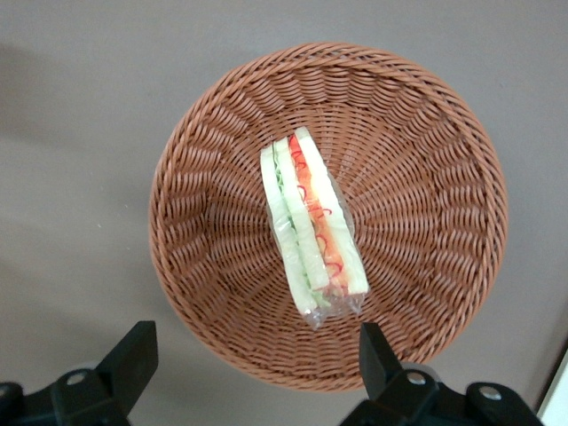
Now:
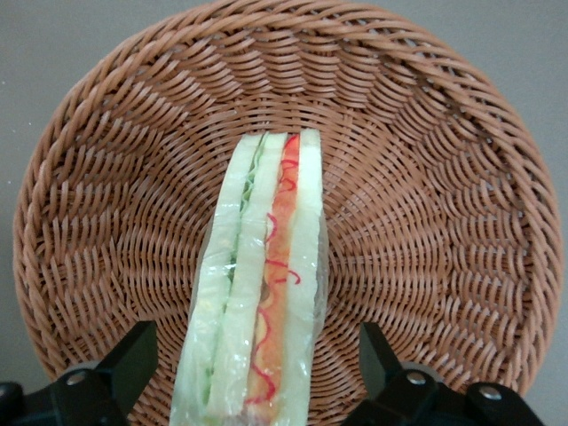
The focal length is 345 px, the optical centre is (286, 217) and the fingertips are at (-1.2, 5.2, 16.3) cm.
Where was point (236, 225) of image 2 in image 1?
[283, 200]
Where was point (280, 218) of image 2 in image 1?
[305, 184]
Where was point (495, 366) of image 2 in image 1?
[471, 271]
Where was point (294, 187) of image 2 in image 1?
[305, 165]
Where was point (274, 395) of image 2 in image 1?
[343, 270]
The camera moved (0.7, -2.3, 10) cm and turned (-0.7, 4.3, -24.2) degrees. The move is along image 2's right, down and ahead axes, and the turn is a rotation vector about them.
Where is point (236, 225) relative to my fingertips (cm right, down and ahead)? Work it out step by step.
Same point in image 1: (283, 200)
Lens distortion: small
Corrected for the turn = (283, 200) rotated by (0.7, -4.3, 24.2) degrees = (266, 191)
Parallax in y = 191 - 225 = -34 px
Pixels from centre = 191 - 217 = -26 px
Depth = (focal length * move down - pixels from centre * move ahead) / parallax = (345 * (-2.3) - (-26) * 10) / (-34) = (-793.5 - (-260)) / (-34) = -533.5 / (-34) = 15.7 cm
Right of the camera = (x - centre x) * depth / focal length = (236 - 286) * 15.7 / 345 = -2.3 cm
Down from the camera = (y - centre y) * depth / focal length = (225 - 217) * 15.7 / 345 = 0.4 cm
From the fingertips = (right, down, depth) - fingertips = (-2.3, 0.4, 15.7) - (-1.2, 5.2, 16.3) = (-1.1, -4.8, -0.6) cm
Between the fingers? no
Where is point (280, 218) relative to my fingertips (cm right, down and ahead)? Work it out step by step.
Same point in image 1: (305, 184)
Lens distortion: small
Corrected for the turn = (305, 184) rotated by (0.7, -4.3, 24.2) degrees = (293, 185)
Parallax in y = 185 - 218 = -33 px
Pixels from centre = 185 - 217 = -32 px
Depth = (focal length * move down - pixels from centre * move ahead) / parallax = (345 * (-2.3) - (-32) * 10) / (-33) = (-793.5 - (-320)) / (-33) = -473.5 / (-33) = 14.3 cm
Right of the camera = (x - centre x) * depth / focal length = (280 - 286) * 14.3 / 345 = -0.2 cm
Down from the camera = (y - centre y) * depth / focal length = (218 - 217) * 14.3 / 345 = 0.0 cm
From the fingertips = (right, down, depth) - fingertips = (-0.2, 0.0, 14.3) - (-1.2, 5.2, 16.3) = (1.0, -5.2, -2.0) cm
Between the fingers? no
